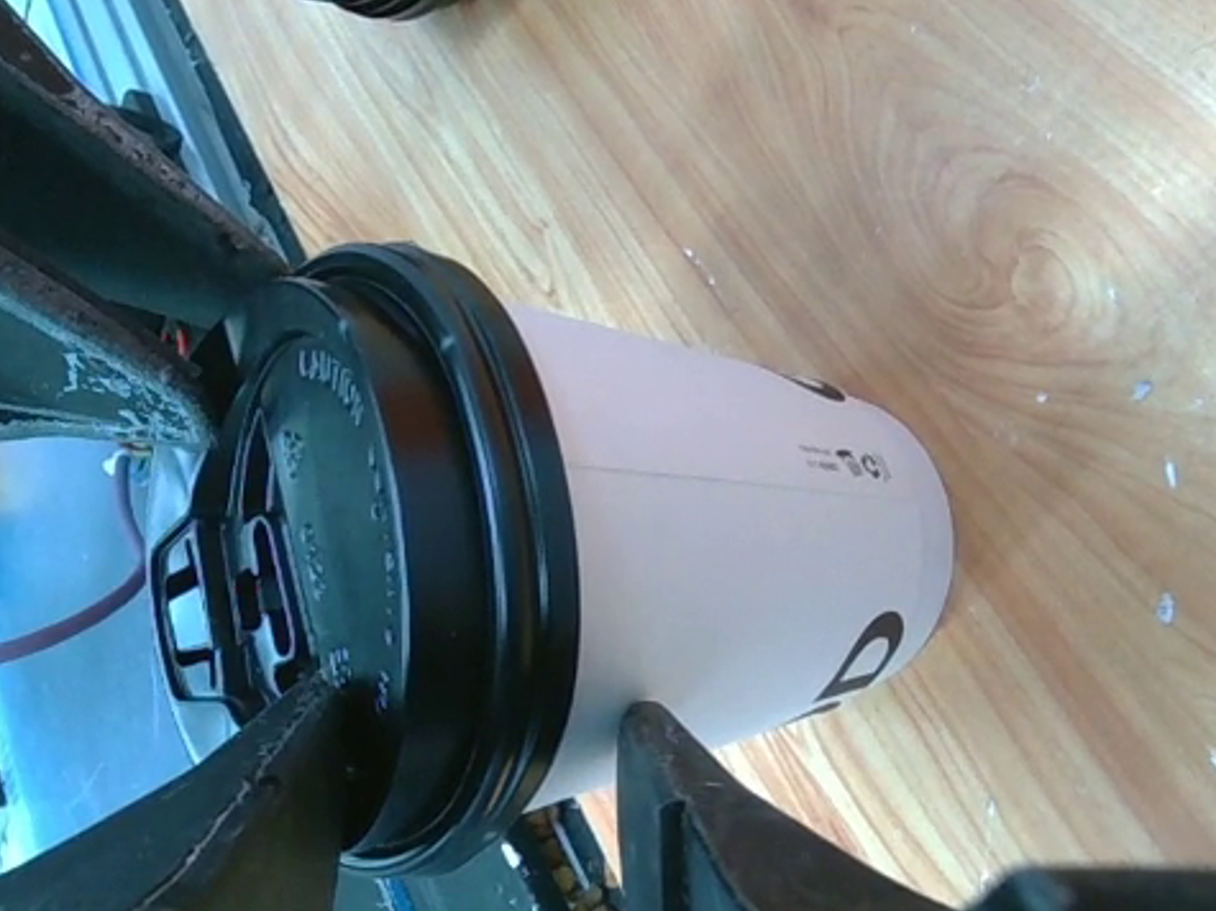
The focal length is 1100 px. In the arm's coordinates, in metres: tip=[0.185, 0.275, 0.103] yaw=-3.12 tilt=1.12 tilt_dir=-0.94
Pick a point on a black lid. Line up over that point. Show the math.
Black lid: pixel (377, 546)
Going straight down, the gripper lands at: (891, 653)
Gap right in the image ≈ 0.009 m (as if seen from straight overhead; perspective puts the point's pixel left of the landing spot)
Gap up in the image ≈ 0.023 m
Image right, in the arm's axes = (cos(yaw), sin(yaw)) = (cos(-3.12), sin(-3.12)) = (-1.000, -0.022)
Image up, in the arm's axes = (-sin(yaw), cos(yaw)) = (0.022, -1.000)
Move = gap right × image right + gap up × image up = 0.009 × (-1.000, -0.022) + 0.023 × (0.022, -1.000) = (-0.008, -0.023) m
New position = tip + move = (0.185, 0.275) + (-0.008, -0.023) = (0.177, 0.252) m
Length of the move = √((-0.008)² + (-0.023)²) = 0.024 m
Lined up before moving (within 0.02 m)? 0.024 ≥ 0.02, so no
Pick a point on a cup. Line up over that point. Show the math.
Cup: pixel (551, 520)
Going straight down, the gripper lands at: (891, 653)
Gap right in the image ≈ 0.026 m (as if seen from straight overhead; perspective puts the point's pixel left of the landing spot)
Gap up in the image ≈ 0.026 m
Image right, in the arm's axes = (cos(yaw), sin(yaw)) = (cos(-3.12), sin(-3.12)) = (-1.000, -0.022)
Image up, in the arm's axes = (-sin(yaw), cos(yaw)) = (0.022, -1.000)
Move = gap right × image right + gap up × image up = 0.026 × (-1.000, -0.022) + 0.026 × (0.022, -1.000) = (-0.025, -0.027) m
New position = tip + move = (0.185, 0.275) + (-0.025, -0.027) = (0.160, 0.248) m
Length of the move = √((-0.025)² + (-0.027)²) = 0.037 m
Lined up before moving (within 0.02 m)? 0.037 ≥ 0.02, so no
